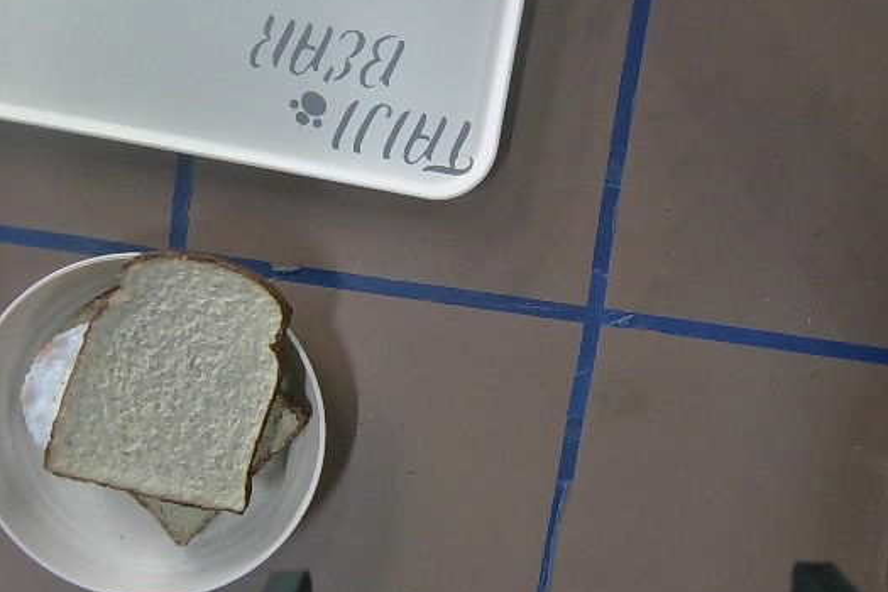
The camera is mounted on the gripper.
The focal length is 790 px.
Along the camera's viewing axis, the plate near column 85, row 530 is 18 inches out.
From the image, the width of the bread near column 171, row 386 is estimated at 4 inches.
